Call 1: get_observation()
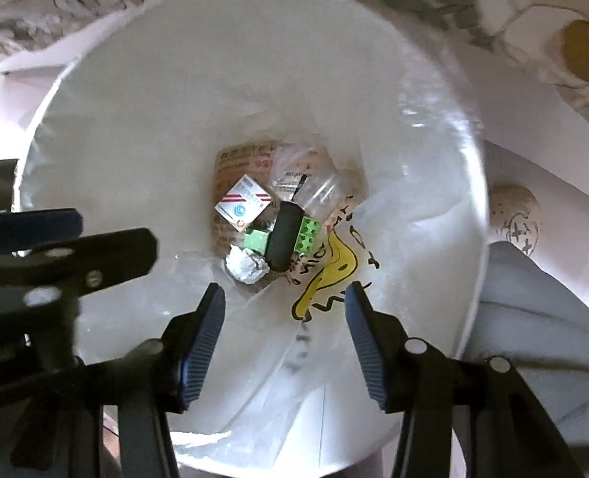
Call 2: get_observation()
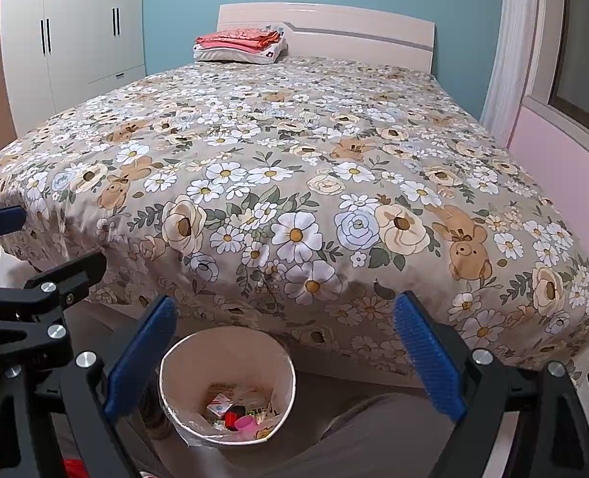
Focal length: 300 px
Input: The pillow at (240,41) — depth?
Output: 64.1 inches
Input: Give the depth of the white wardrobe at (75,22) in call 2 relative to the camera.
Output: 50.5 inches
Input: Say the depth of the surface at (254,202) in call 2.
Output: 17.2 inches
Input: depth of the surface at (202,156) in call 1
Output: 11.4 inches
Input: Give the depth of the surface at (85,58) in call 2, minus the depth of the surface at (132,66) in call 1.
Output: 56.1 inches
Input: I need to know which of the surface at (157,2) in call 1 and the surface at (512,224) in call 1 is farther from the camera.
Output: The surface at (512,224) in call 1
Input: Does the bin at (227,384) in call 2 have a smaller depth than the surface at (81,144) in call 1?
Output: No
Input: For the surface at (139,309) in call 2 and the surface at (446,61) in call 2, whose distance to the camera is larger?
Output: The surface at (446,61) in call 2
